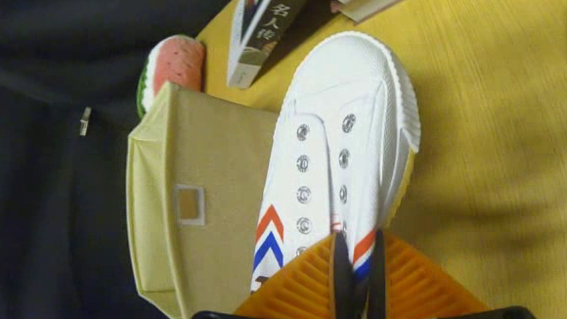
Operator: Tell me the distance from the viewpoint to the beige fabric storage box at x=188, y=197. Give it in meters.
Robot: 0.289
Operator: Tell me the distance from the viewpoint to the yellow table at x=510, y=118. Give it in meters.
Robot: 0.211
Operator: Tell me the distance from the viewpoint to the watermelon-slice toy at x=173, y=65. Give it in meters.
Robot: 0.633
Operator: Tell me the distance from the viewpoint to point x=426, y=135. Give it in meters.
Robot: 0.277
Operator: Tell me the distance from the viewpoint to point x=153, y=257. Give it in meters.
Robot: 0.440
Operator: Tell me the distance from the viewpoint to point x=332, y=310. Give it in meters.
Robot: 0.092
